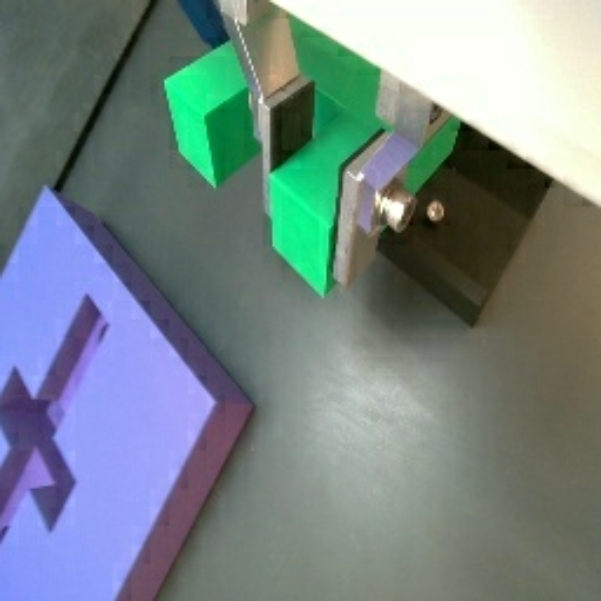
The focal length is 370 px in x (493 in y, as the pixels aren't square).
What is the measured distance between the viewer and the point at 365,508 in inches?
8.94

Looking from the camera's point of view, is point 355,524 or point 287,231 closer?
point 287,231

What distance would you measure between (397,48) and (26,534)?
12.59 inches

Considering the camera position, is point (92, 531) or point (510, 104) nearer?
point (510, 104)

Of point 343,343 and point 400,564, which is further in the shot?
point 343,343

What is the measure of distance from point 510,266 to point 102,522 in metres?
0.282

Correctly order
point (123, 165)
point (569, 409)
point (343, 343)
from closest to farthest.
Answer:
point (569, 409), point (343, 343), point (123, 165)

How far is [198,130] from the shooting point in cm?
17.6

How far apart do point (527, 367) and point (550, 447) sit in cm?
3.3

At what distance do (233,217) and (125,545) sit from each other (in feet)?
0.624

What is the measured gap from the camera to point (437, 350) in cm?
22.7

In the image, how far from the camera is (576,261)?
0.208 metres

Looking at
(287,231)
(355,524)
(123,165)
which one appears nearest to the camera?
(287,231)

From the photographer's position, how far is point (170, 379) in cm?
23.2

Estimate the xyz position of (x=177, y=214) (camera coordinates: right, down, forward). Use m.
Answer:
(-0.103, -0.059, 0.325)

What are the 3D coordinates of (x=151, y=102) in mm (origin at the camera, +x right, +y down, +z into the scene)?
(-141, -150, 363)

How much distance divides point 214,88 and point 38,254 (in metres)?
0.220

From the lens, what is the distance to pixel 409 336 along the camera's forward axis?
235 mm

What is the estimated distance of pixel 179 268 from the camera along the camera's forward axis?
31.3 centimetres

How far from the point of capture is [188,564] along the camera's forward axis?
26.5cm

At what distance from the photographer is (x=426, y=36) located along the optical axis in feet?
0.222

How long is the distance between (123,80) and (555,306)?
414 mm

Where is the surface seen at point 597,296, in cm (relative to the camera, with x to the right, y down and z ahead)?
(16.8, -0.3, 20.1)
